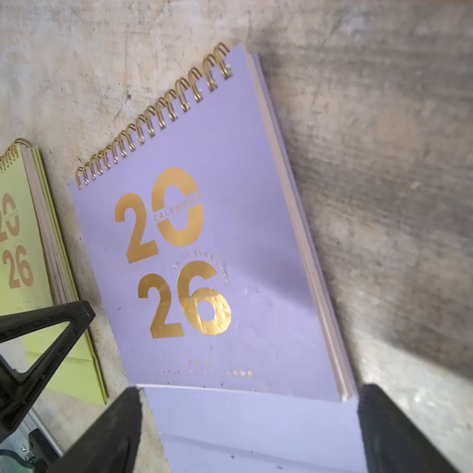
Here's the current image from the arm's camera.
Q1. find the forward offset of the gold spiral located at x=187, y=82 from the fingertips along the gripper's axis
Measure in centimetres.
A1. 8.4 centimetres more.

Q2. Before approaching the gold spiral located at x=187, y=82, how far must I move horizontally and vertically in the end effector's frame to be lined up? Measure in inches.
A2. You'd move 1.1 inches left and 3.6 inches up.

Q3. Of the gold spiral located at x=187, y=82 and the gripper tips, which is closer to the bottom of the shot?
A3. The gripper tips are nearer the bottom of the shot than the gold spiral located at x=187, y=82.

